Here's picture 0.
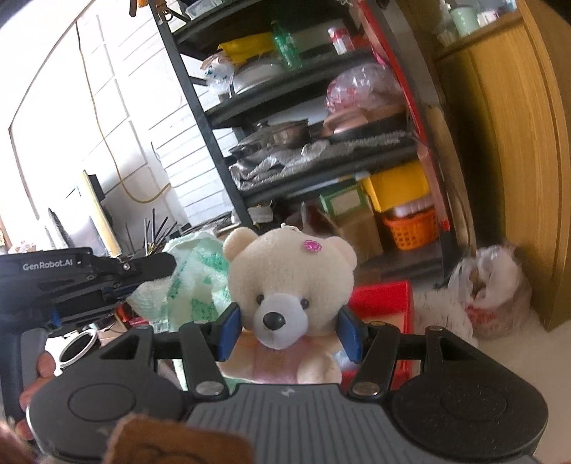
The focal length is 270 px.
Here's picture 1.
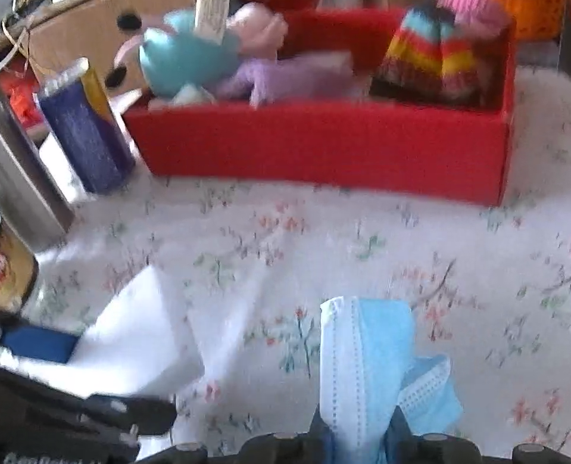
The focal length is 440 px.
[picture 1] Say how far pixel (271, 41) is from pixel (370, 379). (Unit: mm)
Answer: about 296 mm
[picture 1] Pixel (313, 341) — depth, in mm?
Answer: about 227 mm
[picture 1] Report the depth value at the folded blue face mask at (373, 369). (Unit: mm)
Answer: about 118 mm
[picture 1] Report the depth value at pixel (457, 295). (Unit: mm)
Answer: about 223 mm
